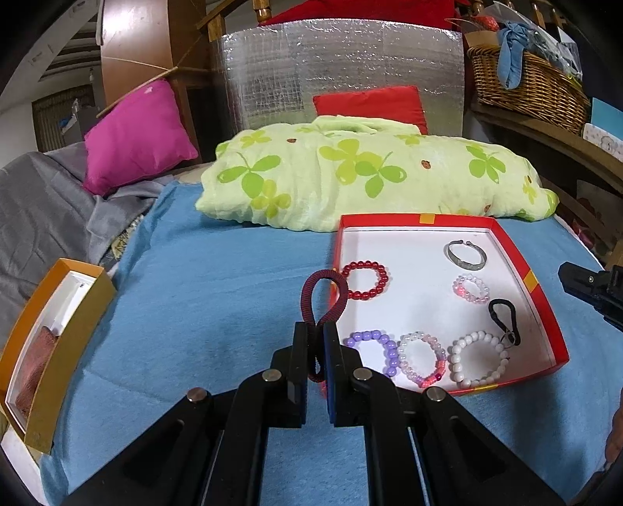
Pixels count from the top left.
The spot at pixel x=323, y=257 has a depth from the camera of 13.2 inches.
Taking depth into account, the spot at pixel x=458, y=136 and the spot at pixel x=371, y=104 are 16.0 inches apart.
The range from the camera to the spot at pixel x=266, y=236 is 15.7 inches.
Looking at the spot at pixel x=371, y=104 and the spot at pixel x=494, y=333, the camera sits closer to the spot at pixel x=494, y=333.
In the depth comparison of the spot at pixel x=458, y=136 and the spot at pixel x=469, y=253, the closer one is the spot at pixel x=469, y=253.
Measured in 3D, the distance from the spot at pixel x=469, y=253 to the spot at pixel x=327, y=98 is 30.7 inches.
